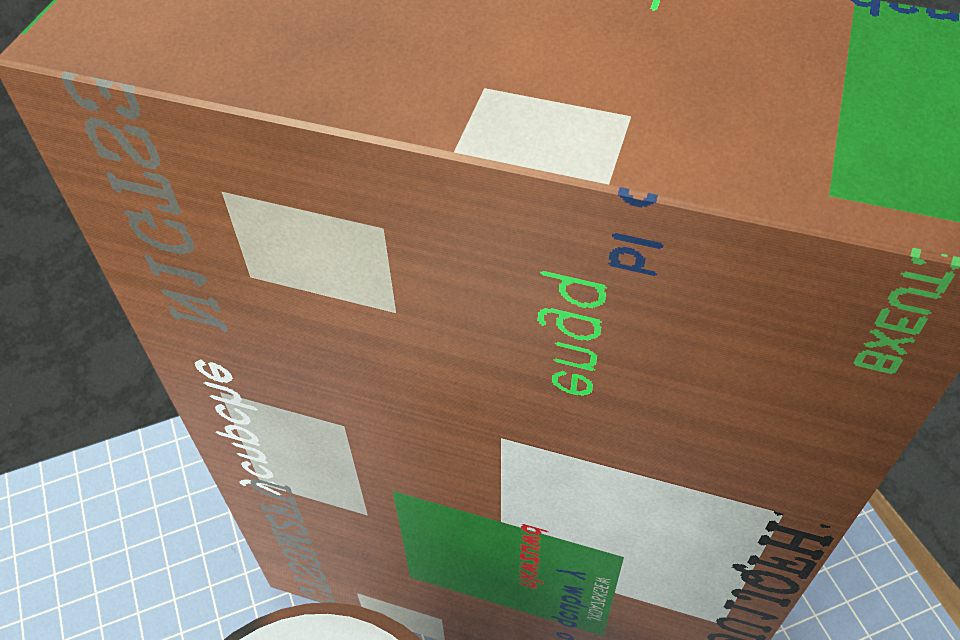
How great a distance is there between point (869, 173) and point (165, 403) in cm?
142.3

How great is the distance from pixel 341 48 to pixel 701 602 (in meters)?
0.159

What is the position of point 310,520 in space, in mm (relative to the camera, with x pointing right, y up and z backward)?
(-49, -58, -271)

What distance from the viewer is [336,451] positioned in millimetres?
229

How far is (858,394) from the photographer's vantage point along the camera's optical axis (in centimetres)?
15.0

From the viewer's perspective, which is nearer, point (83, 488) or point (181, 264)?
point (181, 264)

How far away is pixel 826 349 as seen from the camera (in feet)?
0.473

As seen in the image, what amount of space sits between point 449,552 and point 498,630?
0.053 m

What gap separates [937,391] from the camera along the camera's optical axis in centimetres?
14.4

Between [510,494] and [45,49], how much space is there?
0.432 ft

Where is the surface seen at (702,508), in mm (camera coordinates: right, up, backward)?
(46, -39, -195)

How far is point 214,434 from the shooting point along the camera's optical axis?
0.799 feet

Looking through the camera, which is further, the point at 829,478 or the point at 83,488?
the point at 83,488

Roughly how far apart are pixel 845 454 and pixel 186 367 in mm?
143

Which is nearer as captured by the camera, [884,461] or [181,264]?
[884,461]

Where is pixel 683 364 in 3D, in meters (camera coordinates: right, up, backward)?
(0.034, -0.007, -0.158)

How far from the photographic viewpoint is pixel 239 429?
236 millimetres

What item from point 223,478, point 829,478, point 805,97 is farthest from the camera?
point 223,478

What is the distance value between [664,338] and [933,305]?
0.041m

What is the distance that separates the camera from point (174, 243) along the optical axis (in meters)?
0.178

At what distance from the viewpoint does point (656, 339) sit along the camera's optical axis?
0.510ft

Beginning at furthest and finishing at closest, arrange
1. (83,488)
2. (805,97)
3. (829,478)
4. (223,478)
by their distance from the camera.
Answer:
(83,488) → (223,478) → (829,478) → (805,97)

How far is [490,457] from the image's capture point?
0.206 metres
